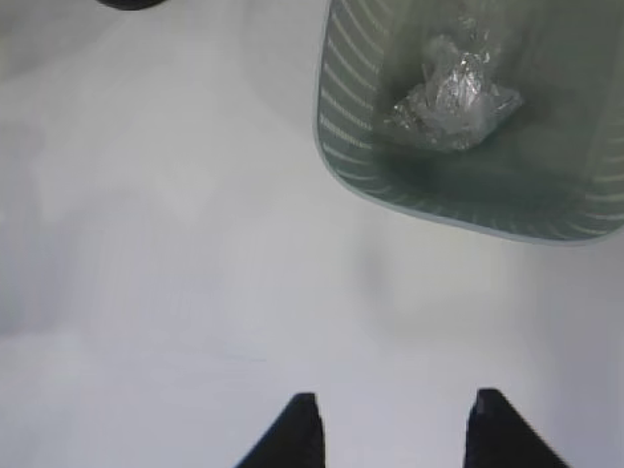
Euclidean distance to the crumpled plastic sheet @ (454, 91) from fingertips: 23.9 cm
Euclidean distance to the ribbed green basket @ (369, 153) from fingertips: 25.1 cm
